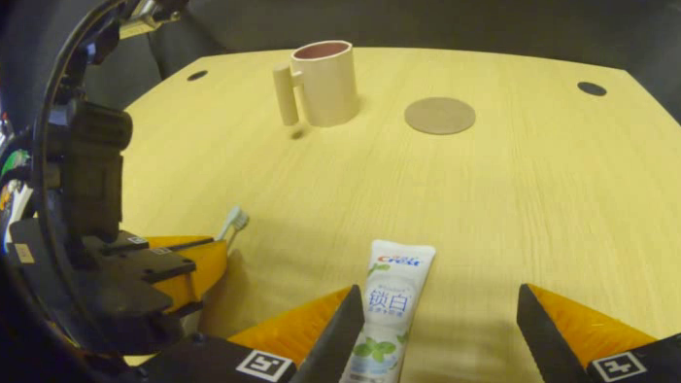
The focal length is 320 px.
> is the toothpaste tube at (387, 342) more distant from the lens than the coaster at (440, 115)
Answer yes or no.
No
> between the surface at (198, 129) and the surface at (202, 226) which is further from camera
The surface at (198, 129)
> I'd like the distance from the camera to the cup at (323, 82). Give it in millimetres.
Approximately 339 mm
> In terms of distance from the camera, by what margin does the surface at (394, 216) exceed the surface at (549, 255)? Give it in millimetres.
Approximately 66 mm
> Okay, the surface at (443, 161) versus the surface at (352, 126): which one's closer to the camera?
The surface at (443, 161)
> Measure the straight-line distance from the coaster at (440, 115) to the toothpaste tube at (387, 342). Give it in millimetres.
Approximately 303 mm
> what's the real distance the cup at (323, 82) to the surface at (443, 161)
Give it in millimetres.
Approximately 170 mm
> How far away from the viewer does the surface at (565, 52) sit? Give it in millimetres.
Approximately 426 mm
